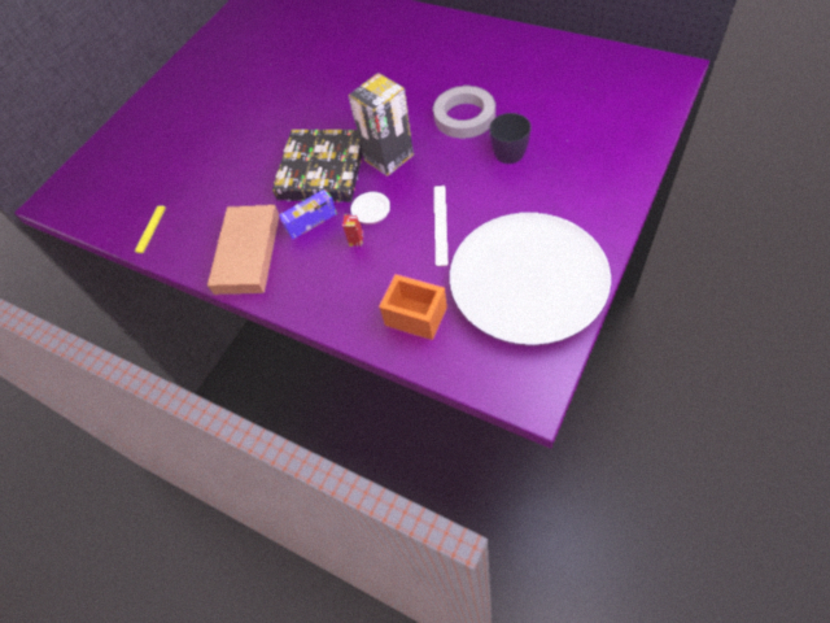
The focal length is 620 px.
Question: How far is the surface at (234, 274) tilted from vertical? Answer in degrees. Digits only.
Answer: 90

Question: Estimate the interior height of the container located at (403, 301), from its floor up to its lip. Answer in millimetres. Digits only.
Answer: 47

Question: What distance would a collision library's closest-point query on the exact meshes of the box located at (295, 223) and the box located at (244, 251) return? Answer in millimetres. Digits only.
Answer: 18

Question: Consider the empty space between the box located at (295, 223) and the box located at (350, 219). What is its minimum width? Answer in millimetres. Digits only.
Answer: 58

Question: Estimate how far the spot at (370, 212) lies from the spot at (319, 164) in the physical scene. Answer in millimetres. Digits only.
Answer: 138

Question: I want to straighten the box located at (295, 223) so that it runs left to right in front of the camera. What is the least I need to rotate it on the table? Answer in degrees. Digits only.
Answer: 34

